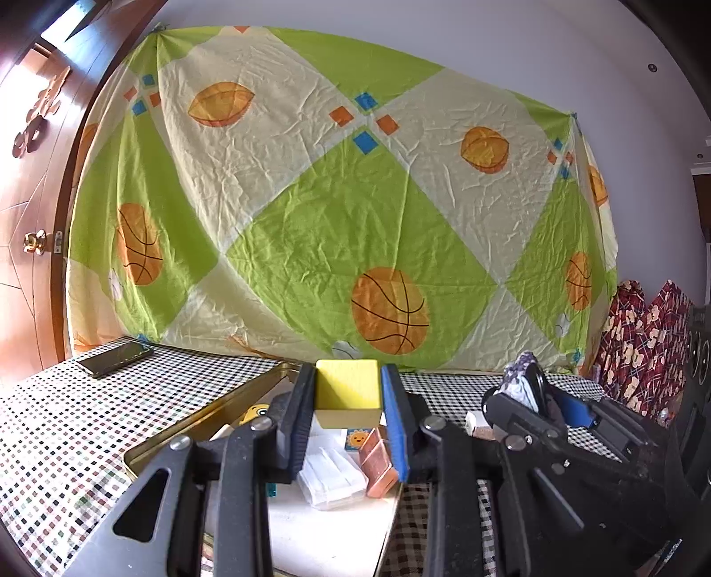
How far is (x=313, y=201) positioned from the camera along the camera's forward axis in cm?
44.3

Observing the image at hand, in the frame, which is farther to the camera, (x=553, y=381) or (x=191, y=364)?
(x=553, y=381)

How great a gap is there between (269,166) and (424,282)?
13.86 inches

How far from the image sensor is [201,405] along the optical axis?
0.31 m

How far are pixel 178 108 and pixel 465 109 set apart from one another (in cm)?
62.1

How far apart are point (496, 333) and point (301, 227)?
453 mm

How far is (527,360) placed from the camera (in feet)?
0.46

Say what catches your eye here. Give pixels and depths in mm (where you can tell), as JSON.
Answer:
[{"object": "basketball-print sheet", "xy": [337, 195], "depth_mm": 447}, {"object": "clear plastic packet", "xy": [331, 477]}, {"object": "phone", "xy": [114, 355]}, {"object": "copper-coloured block", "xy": [378, 462], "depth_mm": 215}, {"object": "yellow block", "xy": [349, 391], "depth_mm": 104}, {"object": "open gold tin", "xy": [249, 391], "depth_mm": 309}]

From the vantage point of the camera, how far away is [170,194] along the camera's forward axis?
16.41 inches

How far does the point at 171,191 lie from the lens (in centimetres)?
41.6

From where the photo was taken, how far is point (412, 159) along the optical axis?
1.492 ft

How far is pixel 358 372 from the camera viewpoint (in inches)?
4.28

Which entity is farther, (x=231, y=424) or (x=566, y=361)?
(x=566, y=361)

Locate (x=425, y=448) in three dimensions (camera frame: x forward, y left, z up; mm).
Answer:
(72, -23, -44)

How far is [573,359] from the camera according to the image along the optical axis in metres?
0.55

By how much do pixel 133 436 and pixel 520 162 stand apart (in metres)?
0.85

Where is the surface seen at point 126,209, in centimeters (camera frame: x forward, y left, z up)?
(38.8, 44.6, 19.0)
